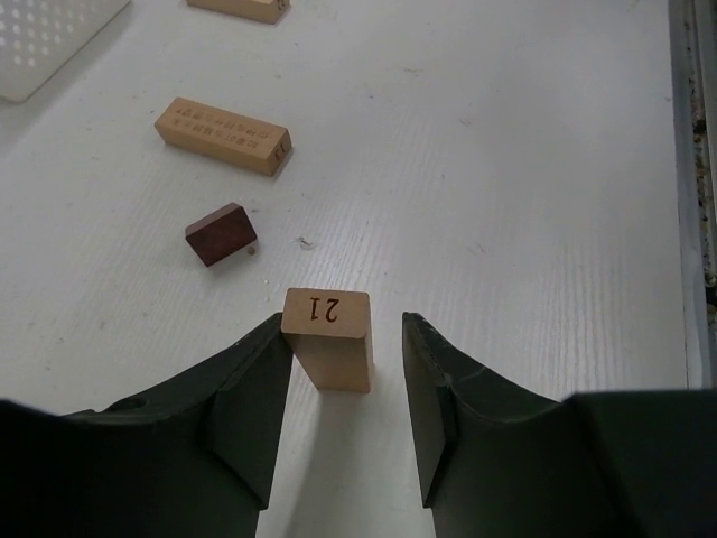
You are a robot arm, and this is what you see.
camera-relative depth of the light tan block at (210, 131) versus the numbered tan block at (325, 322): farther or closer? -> farther
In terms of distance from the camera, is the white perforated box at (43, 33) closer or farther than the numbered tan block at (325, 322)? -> farther
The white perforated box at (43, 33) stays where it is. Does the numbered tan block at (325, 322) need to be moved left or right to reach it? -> left
